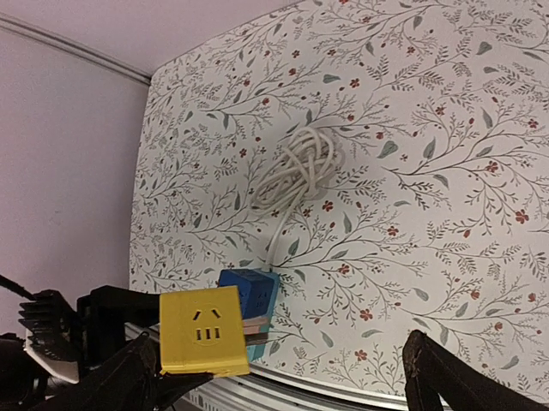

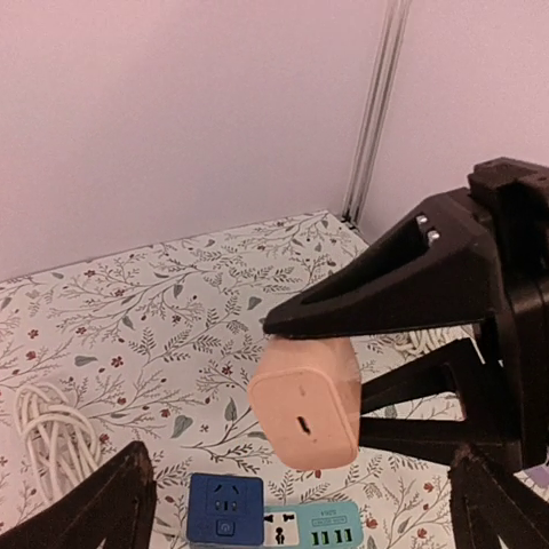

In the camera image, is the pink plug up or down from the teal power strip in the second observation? up
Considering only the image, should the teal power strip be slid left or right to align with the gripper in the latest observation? left
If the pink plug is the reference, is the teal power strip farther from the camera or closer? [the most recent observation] farther
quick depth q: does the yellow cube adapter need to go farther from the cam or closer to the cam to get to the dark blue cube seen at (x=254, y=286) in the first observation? farther
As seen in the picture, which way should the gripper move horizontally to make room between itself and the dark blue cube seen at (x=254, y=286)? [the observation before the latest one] right
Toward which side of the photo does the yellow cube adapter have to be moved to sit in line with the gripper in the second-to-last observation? right
